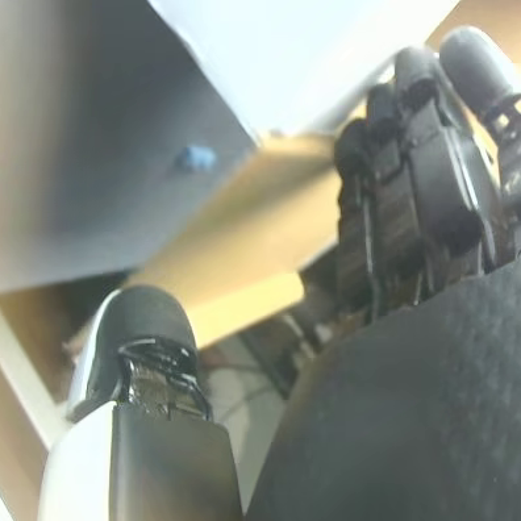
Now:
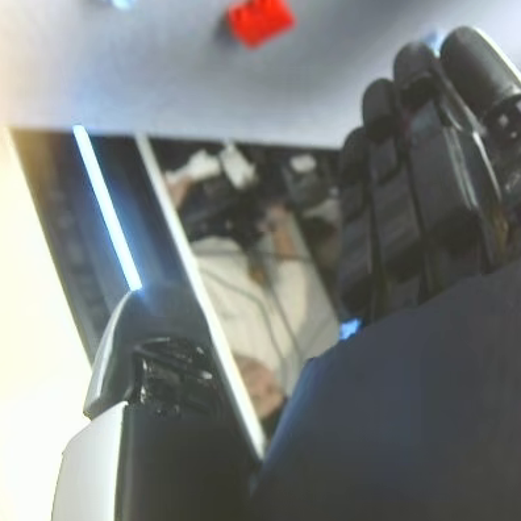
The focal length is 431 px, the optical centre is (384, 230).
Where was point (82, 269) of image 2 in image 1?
out of view
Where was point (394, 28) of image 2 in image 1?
[133, 157]
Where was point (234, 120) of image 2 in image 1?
[7, 272]
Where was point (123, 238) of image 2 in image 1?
out of view
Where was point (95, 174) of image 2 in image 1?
out of view
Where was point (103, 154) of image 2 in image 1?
out of view
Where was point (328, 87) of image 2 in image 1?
[100, 218]
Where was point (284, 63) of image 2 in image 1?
[25, 214]
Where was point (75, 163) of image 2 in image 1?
out of view
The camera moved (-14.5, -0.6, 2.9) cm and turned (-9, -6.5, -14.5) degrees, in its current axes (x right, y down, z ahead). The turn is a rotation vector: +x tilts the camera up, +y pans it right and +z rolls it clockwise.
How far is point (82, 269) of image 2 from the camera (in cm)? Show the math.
Match in image 1: out of view, so can't triangulate
Depth by eye ≈ 43.9 cm
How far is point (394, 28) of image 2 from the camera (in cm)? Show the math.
Match in image 1: (133, 157)
Lens distortion: small
Without the rotation = (133, 157) rotated by (9, 6.5, 14.5) degrees = (218, 36)
Parallax in x = 218 - 394 = -176 px
Pixels from centre = 218 - 384 = -166 px
Depth = (focal length · move right - pixels from centre · move ahead) / parallax = (431 · (-14.5) - (-166) · 2.9) / (-176) = (-6249.5 - (-481.4)) / (-176) = -5768.1 / (-176) = 32.8 cm
